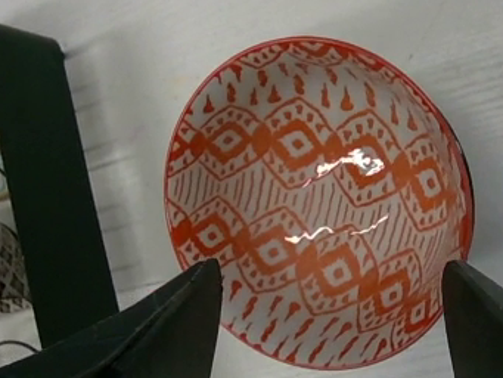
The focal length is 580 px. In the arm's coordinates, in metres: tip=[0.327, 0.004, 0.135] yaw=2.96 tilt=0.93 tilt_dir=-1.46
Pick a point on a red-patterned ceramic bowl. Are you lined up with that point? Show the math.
Red-patterned ceramic bowl: at (316, 176)
Where the gripper would land if lowered straight down: (410, 249)
Gap right in the picture ≈ -0.041 m
Gap up in the picture ≈ 0.030 m
Picture right, in the arm's axes = (cos(yaw), sin(yaw)) = (cos(2.96), sin(2.96)) = (-0.984, 0.181)
Picture up, in the arm's axes = (-sin(yaw), cos(yaw)) = (-0.181, -0.984)
Move = gap right * picture right + gap up * picture up = -0.041 * (-0.984, 0.181) + 0.030 * (-0.181, -0.984) = (0.035, -0.037) m
Target = tip + move = (0.327, 0.004) + (0.035, -0.037) = (0.362, -0.033) m
Distance to move = sqrt(0.035^2 + (-0.037)^2) = 0.051 m
Lined up (within 0.02 m)? 0.051 >= 0.02, so no
